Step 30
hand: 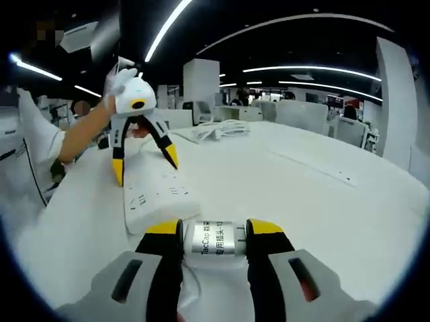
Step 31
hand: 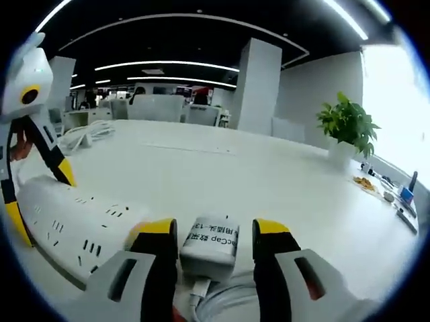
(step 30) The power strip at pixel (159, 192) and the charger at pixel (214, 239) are 4.0 in apart.
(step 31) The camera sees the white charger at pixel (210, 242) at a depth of 3.1 in.
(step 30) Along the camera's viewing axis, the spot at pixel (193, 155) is 14.1 in out.
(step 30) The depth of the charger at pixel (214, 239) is 3.4 in.
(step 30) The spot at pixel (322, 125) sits 31.4 in from the camera.
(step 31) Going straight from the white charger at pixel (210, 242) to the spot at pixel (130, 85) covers 219.0 in.
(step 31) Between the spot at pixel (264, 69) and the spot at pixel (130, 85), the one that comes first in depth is the spot at pixel (264, 69).
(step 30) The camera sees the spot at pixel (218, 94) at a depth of 154.0 in.
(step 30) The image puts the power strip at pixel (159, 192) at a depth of 6.4 in.
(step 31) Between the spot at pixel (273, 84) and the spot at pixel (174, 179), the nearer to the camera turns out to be the spot at pixel (174, 179).
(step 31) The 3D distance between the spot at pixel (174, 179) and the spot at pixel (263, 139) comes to 26.5 in.
